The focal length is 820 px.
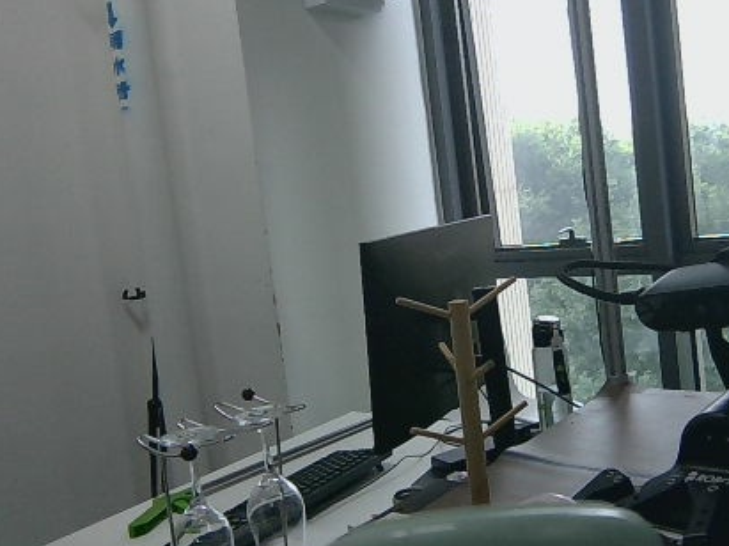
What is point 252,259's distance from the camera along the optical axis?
2651 mm

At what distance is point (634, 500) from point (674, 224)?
2631 millimetres

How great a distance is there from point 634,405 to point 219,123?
66.55 inches

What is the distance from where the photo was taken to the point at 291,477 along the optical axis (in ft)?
5.09

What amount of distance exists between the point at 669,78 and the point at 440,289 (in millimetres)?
1796

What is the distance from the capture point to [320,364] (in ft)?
9.21

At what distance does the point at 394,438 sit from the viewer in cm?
124.8

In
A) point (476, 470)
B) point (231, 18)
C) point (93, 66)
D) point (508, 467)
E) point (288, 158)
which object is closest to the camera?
point (476, 470)

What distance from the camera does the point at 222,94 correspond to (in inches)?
102.61

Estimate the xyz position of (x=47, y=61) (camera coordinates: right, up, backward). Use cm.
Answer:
(-104.6, 70.4, -283.2)

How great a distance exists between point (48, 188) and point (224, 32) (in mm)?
820

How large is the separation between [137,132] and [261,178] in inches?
17.00

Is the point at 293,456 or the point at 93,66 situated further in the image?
the point at 93,66

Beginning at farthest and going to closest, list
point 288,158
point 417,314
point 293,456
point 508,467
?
point 288,158 → point 293,456 → point 417,314 → point 508,467

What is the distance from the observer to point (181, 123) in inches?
107.09

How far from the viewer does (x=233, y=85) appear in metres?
2.58

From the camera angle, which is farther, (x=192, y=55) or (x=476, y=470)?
(x=192, y=55)

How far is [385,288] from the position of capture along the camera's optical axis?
1.24 metres

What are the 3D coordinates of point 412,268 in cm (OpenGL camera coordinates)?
(7.6, 0.7, -131.2)

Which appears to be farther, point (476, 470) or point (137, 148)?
point (137, 148)

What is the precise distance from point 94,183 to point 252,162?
70.7 cm

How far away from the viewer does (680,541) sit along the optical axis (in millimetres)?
342

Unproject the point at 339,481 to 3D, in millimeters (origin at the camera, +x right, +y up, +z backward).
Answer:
(-42, -365, -1466)
